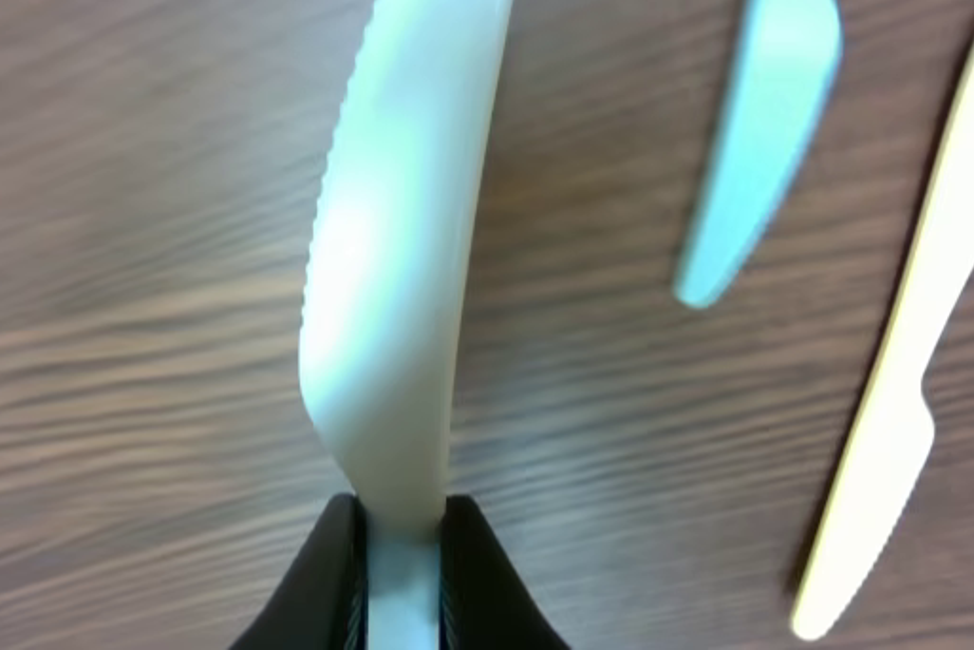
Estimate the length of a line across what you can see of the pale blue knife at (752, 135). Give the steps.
Actual span: about 2.1 cm
Endpoints: (720, 127), (806, 149)
Span in the image = sqrt((806 - 720)^2 + (149 - 127)^2) = 89 px
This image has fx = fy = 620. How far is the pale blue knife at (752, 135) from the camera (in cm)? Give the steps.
Depth = focal length * actual span / span in the image = 620 * 2.1 / 89 = 14.6 cm
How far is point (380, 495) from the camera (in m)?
0.079
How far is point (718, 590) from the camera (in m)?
0.190
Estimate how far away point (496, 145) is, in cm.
15.3
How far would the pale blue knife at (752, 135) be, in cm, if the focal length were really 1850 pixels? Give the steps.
Depth = focal length * actual span / span in the image = 1850 * 2.1 / 89 = 43.7 cm
